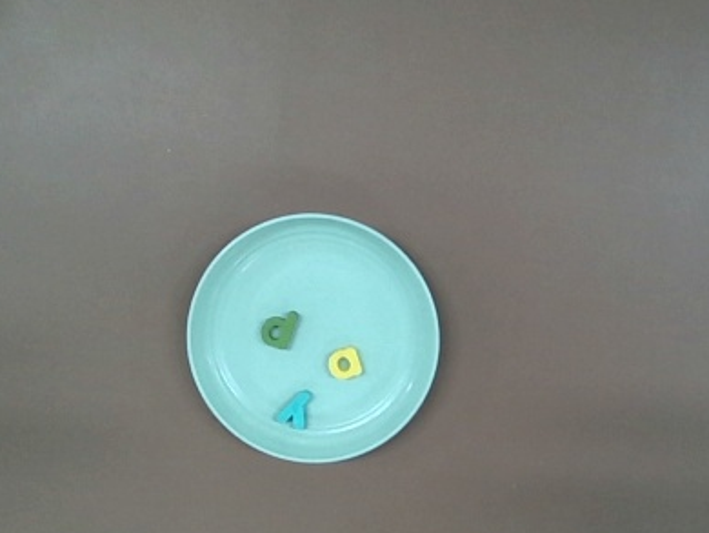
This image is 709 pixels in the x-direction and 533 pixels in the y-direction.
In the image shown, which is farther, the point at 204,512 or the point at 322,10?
the point at 204,512

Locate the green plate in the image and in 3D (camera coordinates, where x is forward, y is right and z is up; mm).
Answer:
(266, 273), at (566, -70, -7)

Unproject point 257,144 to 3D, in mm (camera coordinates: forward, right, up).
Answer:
(566, -76, 95)

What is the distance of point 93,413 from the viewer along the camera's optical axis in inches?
23.27

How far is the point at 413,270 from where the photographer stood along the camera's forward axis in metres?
0.55

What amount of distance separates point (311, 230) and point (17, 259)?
246mm

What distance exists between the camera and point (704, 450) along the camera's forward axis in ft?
1.85

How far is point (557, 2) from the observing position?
0.55 metres

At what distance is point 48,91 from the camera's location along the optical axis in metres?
0.57

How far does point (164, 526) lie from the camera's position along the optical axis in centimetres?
59.5

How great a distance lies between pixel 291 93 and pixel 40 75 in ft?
0.66

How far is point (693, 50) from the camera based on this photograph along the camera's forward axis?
54.1 cm

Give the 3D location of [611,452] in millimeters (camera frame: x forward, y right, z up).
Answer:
(568, 213, -154)

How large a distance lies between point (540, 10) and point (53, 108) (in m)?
0.39

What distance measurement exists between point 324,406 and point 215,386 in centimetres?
9.0

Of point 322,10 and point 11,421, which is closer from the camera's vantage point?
point 322,10

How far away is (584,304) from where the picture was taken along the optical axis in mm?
560
